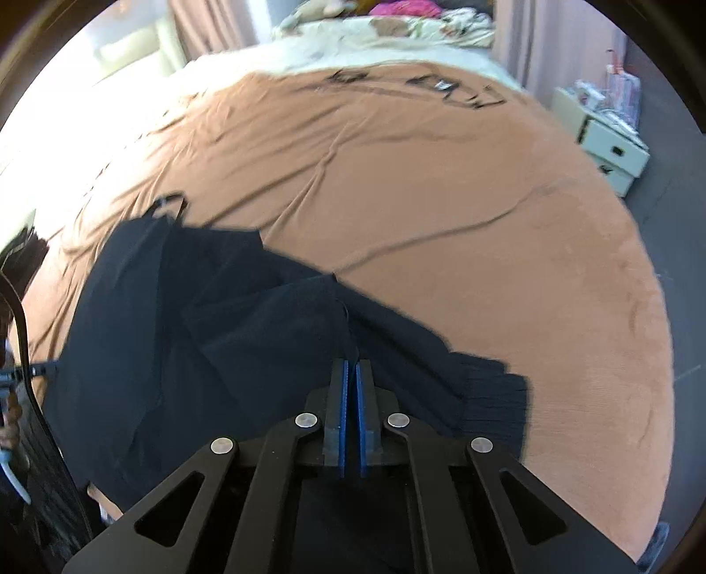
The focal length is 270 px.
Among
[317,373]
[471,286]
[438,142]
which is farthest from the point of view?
[438,142]

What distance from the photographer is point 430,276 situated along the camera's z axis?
10.00 inches

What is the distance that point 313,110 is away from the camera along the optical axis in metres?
0.436

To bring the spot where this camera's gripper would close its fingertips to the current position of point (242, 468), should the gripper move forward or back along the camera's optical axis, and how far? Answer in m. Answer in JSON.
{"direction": "back", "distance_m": 0.063}

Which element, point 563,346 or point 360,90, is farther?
point 360,90

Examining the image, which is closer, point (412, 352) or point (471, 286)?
point (412, 352)

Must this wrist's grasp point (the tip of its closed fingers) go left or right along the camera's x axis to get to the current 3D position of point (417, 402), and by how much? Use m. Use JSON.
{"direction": "right", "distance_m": 0.041}

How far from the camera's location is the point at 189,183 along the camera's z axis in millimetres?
395

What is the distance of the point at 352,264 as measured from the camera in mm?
270

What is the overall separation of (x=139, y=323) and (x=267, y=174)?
267 millimetres

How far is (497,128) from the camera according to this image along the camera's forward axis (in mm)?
365

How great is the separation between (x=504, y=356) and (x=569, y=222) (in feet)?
0.707

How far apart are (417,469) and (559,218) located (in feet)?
1.152

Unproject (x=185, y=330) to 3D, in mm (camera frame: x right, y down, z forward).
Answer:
(-146, 26, 216)

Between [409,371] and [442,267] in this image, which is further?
[442,267]

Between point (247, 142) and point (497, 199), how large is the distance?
417 mm

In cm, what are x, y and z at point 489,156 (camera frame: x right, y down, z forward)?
(20.4, -21.2, 32.9)

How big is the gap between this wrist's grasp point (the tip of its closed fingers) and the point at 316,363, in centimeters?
4.7

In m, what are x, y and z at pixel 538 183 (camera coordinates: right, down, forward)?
(0.262, -0.164, 0.297)

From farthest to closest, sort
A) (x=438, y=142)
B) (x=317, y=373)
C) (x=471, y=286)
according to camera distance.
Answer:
(x=438, y=142) > (x=471, y=286) > (x=317, y=373)

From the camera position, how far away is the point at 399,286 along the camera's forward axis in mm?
252

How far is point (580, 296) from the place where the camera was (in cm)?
21.3

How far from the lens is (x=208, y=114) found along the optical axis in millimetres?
541

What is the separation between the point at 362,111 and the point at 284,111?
163 mm

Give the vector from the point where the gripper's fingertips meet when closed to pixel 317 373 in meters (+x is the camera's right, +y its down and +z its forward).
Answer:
(-0.021, 0.008, 0.038)

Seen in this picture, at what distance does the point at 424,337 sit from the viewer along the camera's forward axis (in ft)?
0.580

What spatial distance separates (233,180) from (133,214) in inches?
9.28
